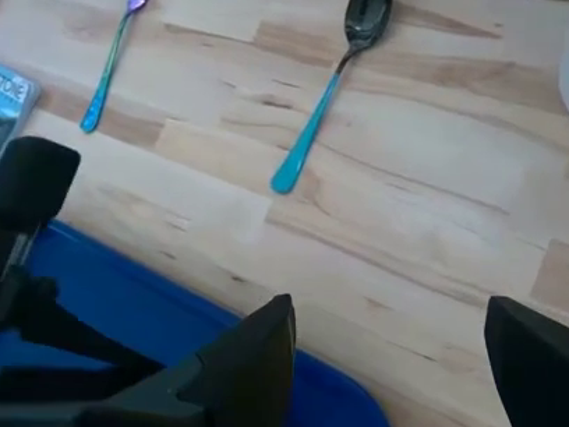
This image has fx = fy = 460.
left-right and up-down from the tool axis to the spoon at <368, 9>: right: 1 millimeter, up: 105 millimeters
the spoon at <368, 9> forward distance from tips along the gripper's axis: 324 millimeters
